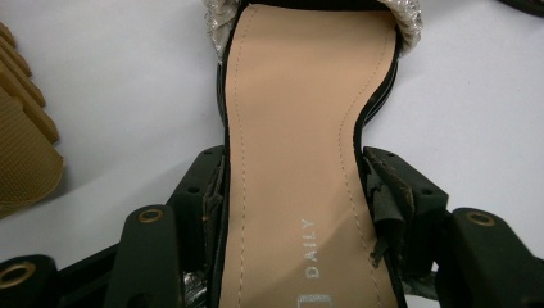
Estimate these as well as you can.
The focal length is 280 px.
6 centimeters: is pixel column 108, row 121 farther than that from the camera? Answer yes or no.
Yes.
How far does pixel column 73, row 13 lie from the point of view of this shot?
Looks like 14.1 centimeters.
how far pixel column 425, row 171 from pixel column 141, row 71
Around 14.6 centimeters.
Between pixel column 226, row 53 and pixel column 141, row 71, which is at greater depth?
The farther one is pixel column 141, row 71.
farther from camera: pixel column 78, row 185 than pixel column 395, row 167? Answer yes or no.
Yes.
